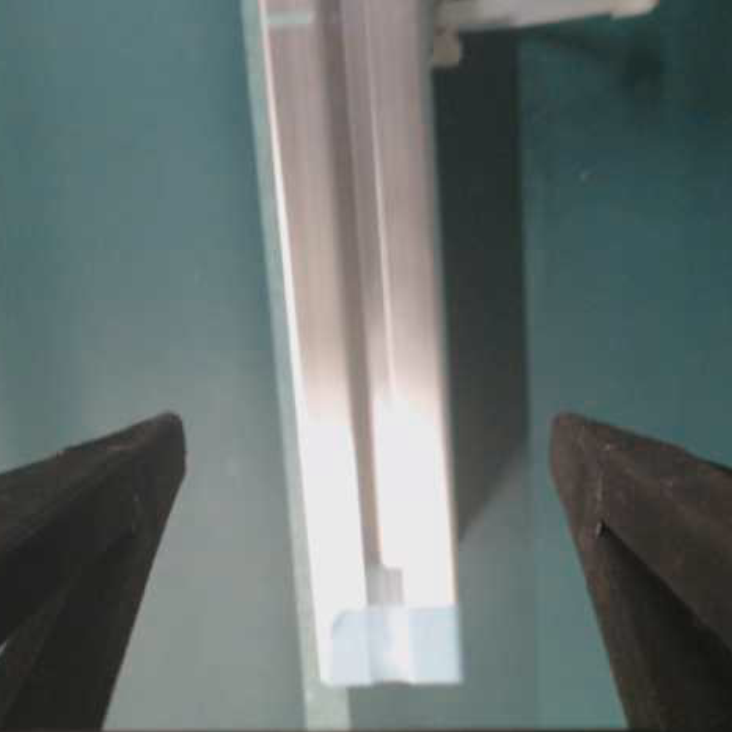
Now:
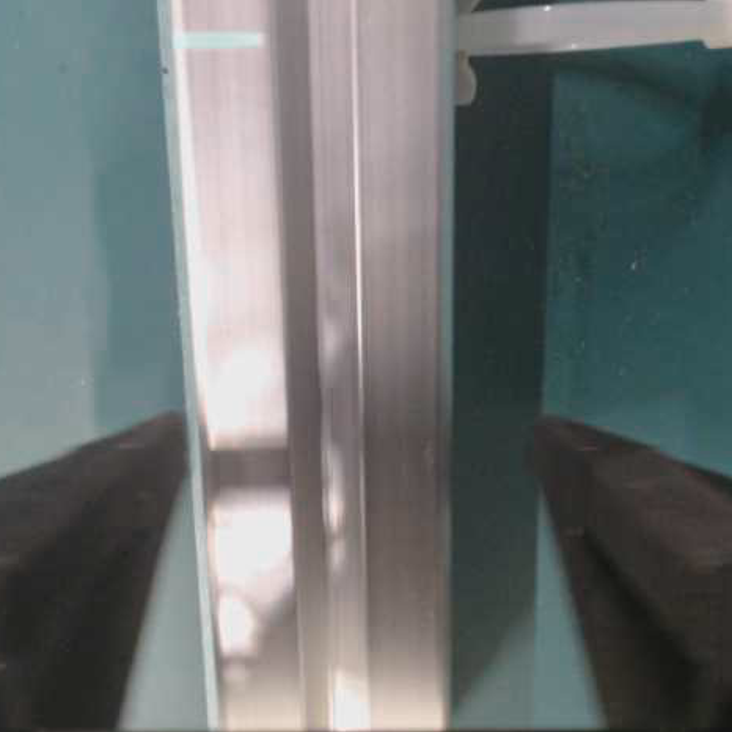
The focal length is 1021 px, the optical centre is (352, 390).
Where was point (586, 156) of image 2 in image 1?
[543, 98]
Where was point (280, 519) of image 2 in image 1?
[331, 336]
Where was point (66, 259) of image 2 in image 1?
[179, 187]
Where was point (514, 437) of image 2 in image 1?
[502, 308]
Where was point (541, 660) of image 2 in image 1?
[531, 482]
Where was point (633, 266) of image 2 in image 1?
[582, 177]
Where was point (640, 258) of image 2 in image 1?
[586, 171]
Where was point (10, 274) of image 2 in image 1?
[140, 199]
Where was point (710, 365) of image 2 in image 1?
[644, 249]
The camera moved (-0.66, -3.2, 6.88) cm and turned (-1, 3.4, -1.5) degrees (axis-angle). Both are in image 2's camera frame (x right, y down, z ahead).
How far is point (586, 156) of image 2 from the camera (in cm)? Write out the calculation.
In image 1: (543, 98)
Lens distortion: small
Without the rotation = (543, 98) rotated by (1, -3.4, 1.5) degrees = (489, 86)
Parallax in x = 489 - 586 = -97 px
Pixels from centre = 489 - 352 = 137 px
Depth = (focal length * move right - pixels from centre * move ahead) / parallax = (1021 * (-0.66) - 137 * 6.88) / (-97) = (-673.86 - 942.56) / (-97) = -1616.42 / (-97) = 16.7 cm
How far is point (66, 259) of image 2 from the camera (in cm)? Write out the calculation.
In image 1: (179, 187)
Lens distortion: small
Without the rotation = (179, 187) rotated by (1, -3.4, 1.5) degrees = (121, 161)
Parallax in y = 161 - 259 = -98 px
Pixels from centre = 161 - 390 = -229 px
Depth = (focal length * move down - pixels from centre * move ahead) / parallax = (1021 * (-3.2) - (-229) * 6.88) / (-98) = (-3267.2 - (-1575.52)) / (-98) = -1691.68 / (-98) = 17.3 cm
